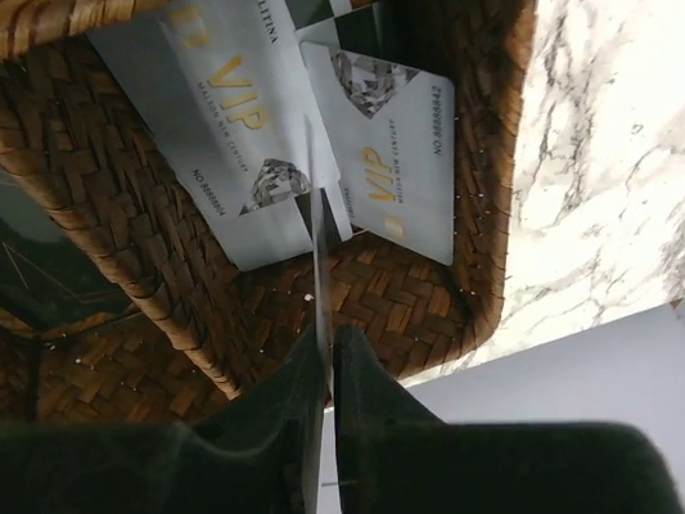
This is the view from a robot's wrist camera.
[INFO] depth reading for the point at (542,303): 14.4 inches
[INFO] distance from the point at (148,275) to the point at (62,7): 2.6 inches
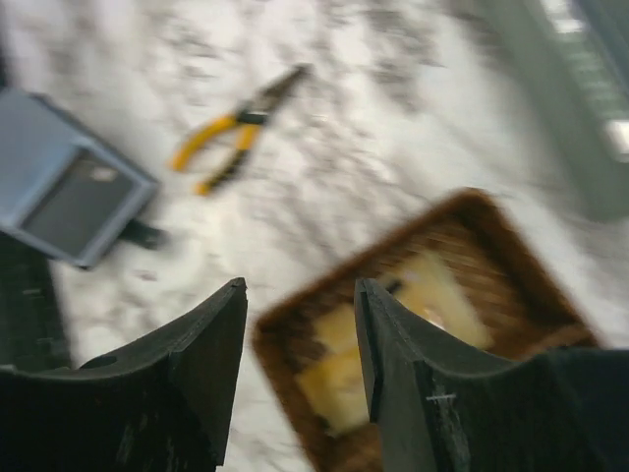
[INFO] depth reading for the point at (188,146): 14.5 inches
[INFO] distance from the point at (29,242) to the point at (13,338): 5.3 inches
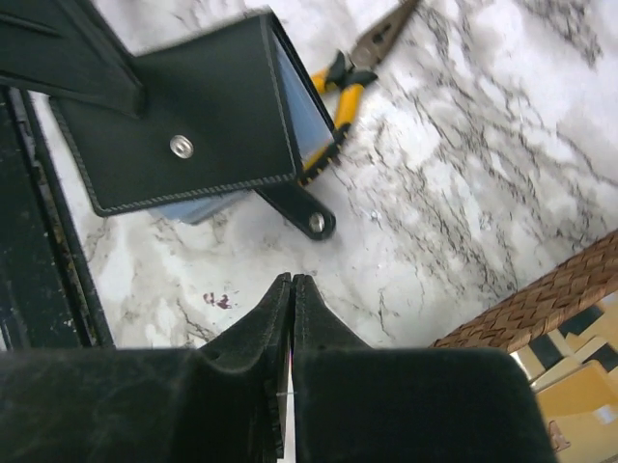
[INFO] depth reading for the point at (233,297): 10.5 inches
[INFO] distance from the point at (470,304) to the point at (120,96): 8.7 inches
